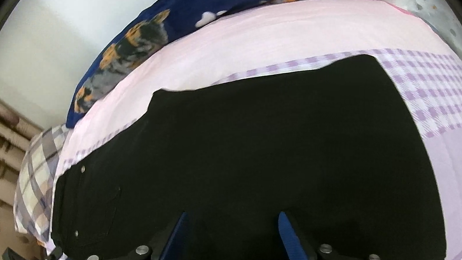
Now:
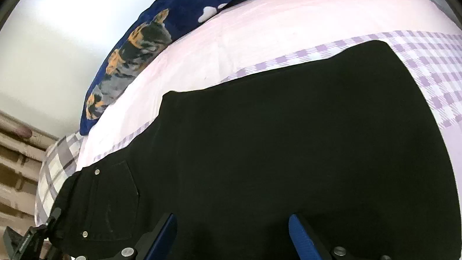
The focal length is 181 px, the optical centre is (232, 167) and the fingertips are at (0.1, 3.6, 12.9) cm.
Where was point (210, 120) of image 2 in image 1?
[197, 118]
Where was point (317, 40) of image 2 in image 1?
[308, 52]
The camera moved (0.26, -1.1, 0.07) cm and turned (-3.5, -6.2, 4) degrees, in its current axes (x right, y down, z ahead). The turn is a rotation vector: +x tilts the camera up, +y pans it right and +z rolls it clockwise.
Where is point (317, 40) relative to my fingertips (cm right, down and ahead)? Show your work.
Same point in image 1: (308, 52)
Lens distortion: too large to triangulate
Depth ≈ 15.8 cm
Right of the camera ≈ 10.1 cm
Down from the camera ≈ -15.1 cm
From the fingertips = (right, down, depth) - fingertips = (10.1, -15.1, 15.8) - (0.1, 3.6, 12.9) = (10.0, -18.7, 2.9) cm
Between the fingers? no
